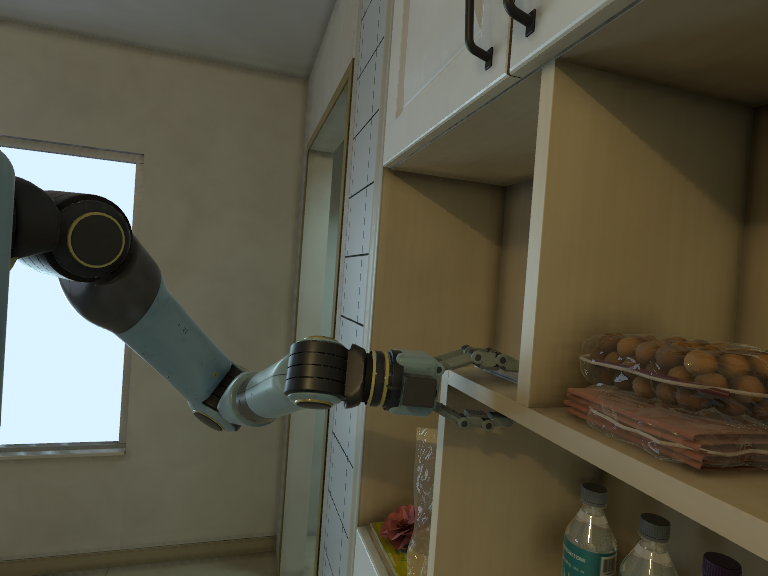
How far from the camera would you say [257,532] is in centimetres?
244.1

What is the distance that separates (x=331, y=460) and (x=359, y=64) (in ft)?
3.57

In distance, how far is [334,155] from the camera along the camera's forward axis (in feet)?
8.49

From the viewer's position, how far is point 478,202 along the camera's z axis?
978mm

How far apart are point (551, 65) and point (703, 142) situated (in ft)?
0.65

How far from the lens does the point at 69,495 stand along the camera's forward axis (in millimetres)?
2179

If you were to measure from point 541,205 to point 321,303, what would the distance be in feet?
6.18

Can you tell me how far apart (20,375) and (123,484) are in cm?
70.3

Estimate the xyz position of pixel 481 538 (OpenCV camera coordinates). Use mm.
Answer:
(134, 345, 637)

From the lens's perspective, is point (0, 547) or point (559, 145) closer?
point (559, 145)

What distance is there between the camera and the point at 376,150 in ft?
3.17

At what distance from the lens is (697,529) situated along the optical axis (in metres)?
0.55

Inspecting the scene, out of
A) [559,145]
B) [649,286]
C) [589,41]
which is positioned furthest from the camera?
[649,286]

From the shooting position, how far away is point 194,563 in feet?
7.58

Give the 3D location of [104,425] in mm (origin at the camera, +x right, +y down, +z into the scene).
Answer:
(-1376, 677, 2277)

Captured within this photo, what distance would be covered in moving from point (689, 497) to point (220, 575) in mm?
2521

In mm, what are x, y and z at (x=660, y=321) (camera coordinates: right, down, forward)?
(291, 35, 486)

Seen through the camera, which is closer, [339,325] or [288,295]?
[339,325]

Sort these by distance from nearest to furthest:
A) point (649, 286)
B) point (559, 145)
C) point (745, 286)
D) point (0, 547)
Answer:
1. point (559, 145)
2. point (649, 286)
3. point (745, 286)
4. point (0, 547)

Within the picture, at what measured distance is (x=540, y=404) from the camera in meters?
0.45

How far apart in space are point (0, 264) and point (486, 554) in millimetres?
664

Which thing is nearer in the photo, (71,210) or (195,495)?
(71,210)

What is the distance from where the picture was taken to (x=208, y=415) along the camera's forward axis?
28.27 inches
